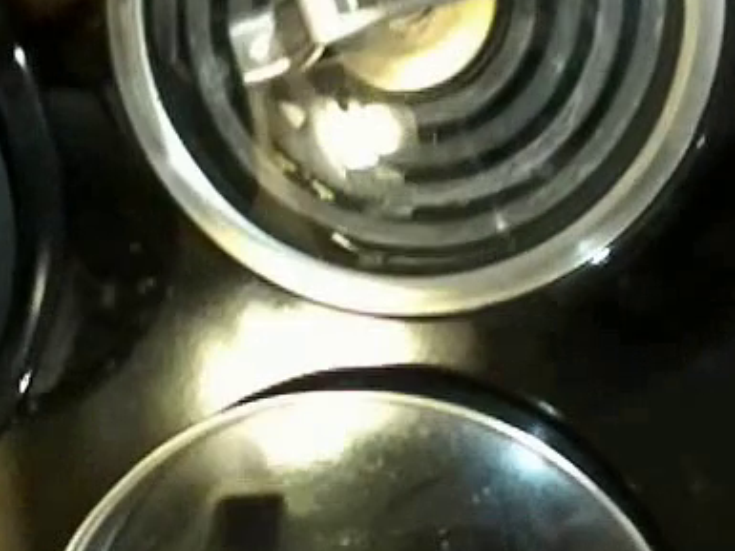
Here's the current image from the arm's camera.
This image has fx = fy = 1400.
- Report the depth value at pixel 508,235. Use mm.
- 409 millimeters
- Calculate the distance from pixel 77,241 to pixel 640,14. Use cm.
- 18.5 centimeters
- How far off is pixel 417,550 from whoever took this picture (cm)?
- 41.1 centimeters
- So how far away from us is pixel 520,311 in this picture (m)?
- 0.423 meters
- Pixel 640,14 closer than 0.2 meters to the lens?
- nope
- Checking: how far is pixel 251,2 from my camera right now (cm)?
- 41.7 centimeters
